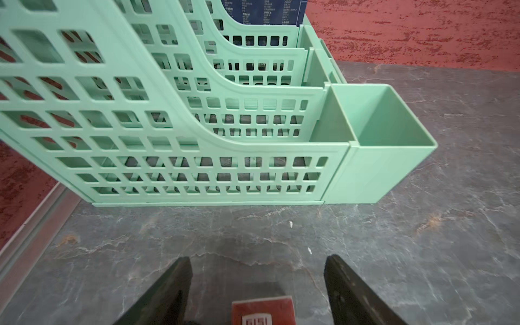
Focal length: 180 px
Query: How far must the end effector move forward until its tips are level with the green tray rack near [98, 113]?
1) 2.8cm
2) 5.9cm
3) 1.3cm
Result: 2) 5.9cm
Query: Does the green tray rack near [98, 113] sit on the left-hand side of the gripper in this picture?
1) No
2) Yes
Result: 2) Yes
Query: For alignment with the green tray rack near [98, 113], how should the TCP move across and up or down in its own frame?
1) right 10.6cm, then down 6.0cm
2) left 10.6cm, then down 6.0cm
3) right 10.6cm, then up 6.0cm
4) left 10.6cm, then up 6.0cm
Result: 4) left 10.6cm, then up 6.0cm
